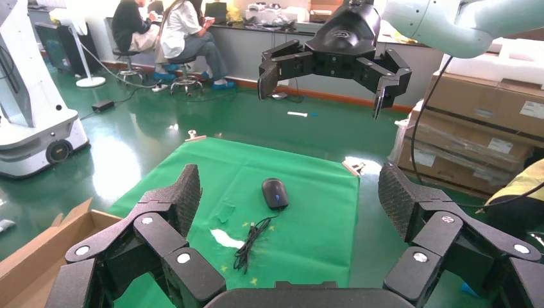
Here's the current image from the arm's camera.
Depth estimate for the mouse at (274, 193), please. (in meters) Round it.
Approx. 0.72 meters
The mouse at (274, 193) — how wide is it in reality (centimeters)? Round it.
Approx. 6 centimeters
